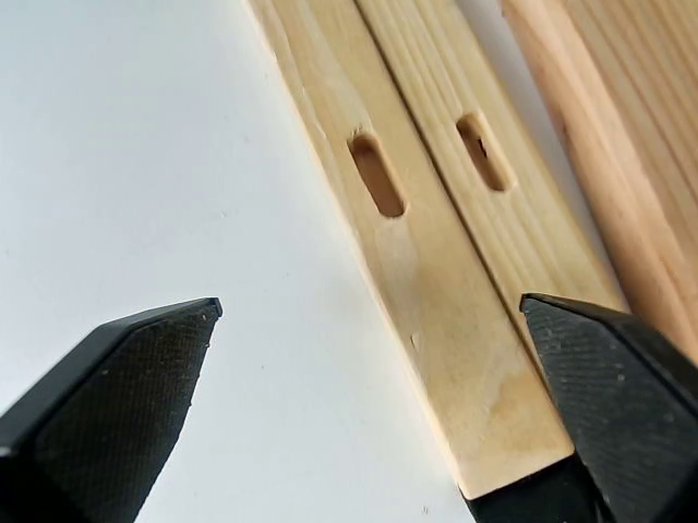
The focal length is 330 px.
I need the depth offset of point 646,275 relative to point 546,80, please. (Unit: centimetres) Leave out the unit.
-2.3
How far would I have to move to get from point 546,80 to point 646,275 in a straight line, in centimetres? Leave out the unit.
9.8
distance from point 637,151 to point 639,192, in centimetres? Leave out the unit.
1.5
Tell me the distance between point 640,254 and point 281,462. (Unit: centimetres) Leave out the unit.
16.1
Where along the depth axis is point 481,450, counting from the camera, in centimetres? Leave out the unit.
11.5
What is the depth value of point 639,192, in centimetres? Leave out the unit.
12.6
